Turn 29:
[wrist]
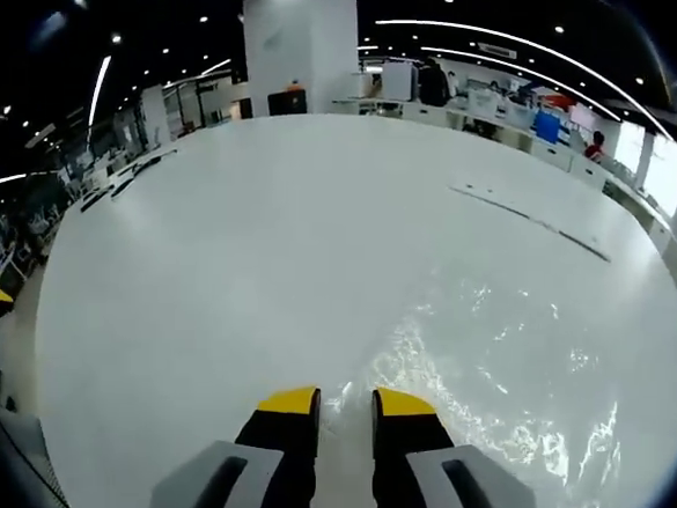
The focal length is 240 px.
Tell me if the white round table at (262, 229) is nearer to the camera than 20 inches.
Yep.
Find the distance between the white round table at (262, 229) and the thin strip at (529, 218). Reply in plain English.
The straight-line distance between the white round table at (262, 229) and the thin strip at (529, 218) is 14.9 inches.
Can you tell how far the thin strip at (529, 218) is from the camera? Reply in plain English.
Seen from the camera, the thin strip at (529, 218) lies at a depth of 11.4 inches.
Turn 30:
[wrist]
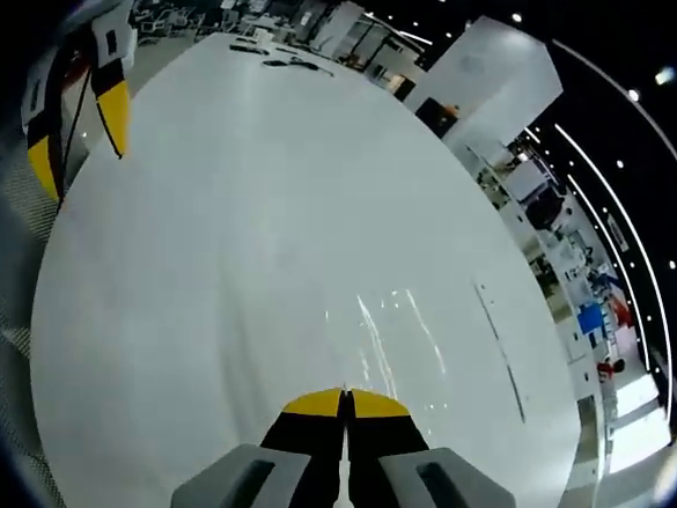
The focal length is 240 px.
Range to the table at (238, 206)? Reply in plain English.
In this image, the depth of the table at (238, 206) is roughly 9.4 inches.
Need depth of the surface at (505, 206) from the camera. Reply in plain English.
Along the camera's viewing axis, the surface at (505, 206) is 74.1 inches out.
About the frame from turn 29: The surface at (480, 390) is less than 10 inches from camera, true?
Yep.
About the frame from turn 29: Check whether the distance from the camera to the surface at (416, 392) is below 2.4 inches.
Nope.
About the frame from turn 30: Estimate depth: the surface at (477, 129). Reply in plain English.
Relative to the camera, the surface at (477, 129) sits at a depth of 81.0 inches.
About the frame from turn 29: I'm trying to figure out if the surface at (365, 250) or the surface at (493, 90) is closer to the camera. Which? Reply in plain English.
Of the surface at (365, 250) and the surface at (493, 90), the one in front from the camera's view is the surface at (365, 250).
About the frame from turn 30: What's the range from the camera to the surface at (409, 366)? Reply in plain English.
The range from the camera to the surface at (409, 366) is 9.1 inches.
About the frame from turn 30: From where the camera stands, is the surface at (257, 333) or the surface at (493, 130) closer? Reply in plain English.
Between the surface at (257, 333) and the surface at (493, 130), the one closer to the camera is the surface at (257, 333).
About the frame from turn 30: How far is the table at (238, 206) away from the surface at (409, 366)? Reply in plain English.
Between the table at (238, 206) and the surface at (409, 366), the distance is 9.6 inches.
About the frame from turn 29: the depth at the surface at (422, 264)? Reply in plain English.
The range from the camera to the surface at (422, 264) is 8.4 inches.
